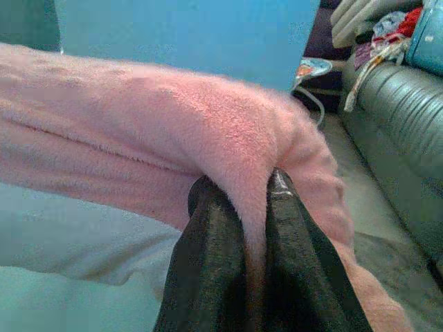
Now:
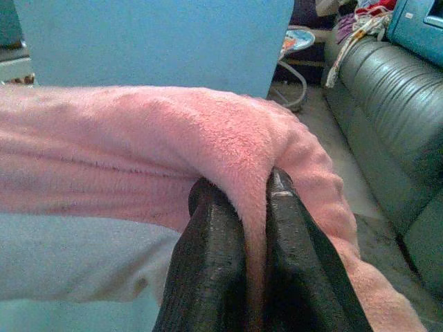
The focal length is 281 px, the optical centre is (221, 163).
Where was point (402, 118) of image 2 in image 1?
[428, 135]
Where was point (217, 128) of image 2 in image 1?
moved
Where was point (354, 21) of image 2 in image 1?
[372, 48]
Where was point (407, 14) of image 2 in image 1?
[426, 38]
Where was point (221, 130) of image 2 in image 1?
moved
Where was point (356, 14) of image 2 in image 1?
[373, 42]
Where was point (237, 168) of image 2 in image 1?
moved
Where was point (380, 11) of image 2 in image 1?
[397, 38]
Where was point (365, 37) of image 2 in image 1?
[384, 62]
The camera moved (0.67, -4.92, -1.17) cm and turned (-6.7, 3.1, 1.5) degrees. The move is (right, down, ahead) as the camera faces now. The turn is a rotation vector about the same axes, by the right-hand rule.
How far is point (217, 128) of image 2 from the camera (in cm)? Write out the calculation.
Same point in image 1: it moved, so can't triangulate
Depth ≈ 7.9 cm
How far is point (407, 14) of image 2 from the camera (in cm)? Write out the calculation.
Same point in image 1: (426, 38)
Lens distortion: small
With the camera's turn undone = (426, 38) rotated by (6.7, -3.1, -1.5) degrees = (411, -3)
Disparity in y = -3 - 14 = -17 px
Pixels from centre = -3 - 163 = -166 px
Depth = (focal length * move down - pixels from centre * move ahead) / disparity = (281 * (-4.92) - (-166) * (-1.17)) / (-17) = (-1382.52 - 194.22) / (-17) = -1576.74 / (-17) = 92.7 cm
